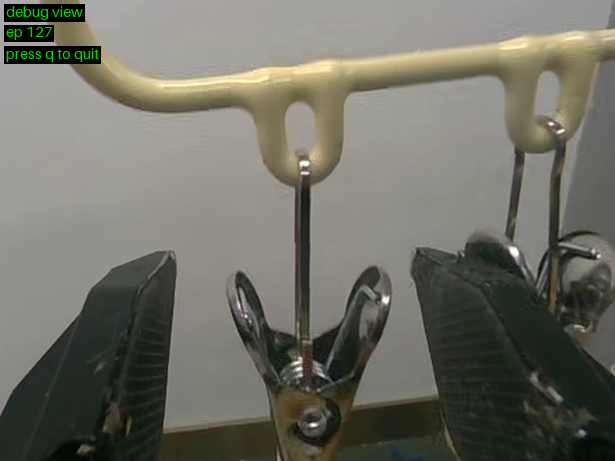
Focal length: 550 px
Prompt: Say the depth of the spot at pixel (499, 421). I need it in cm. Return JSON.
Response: {"estimate_cm": 7.3}

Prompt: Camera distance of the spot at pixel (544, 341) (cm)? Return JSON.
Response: {"estimate_cm": 7.1}

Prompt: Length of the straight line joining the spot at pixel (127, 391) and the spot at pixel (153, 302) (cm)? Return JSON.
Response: {"estimate_cm": 1.7}

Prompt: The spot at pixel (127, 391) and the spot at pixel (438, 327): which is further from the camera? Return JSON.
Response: {"estimate": "spot at pixel (438, 327)"}

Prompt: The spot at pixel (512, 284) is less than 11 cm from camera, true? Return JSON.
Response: {"estimate": true}

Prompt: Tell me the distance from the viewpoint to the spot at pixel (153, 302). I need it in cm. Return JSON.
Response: {"estimate_cm": 7.9}

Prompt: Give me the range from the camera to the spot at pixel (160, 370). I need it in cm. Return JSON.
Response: {"estimate_cm": 7.9}

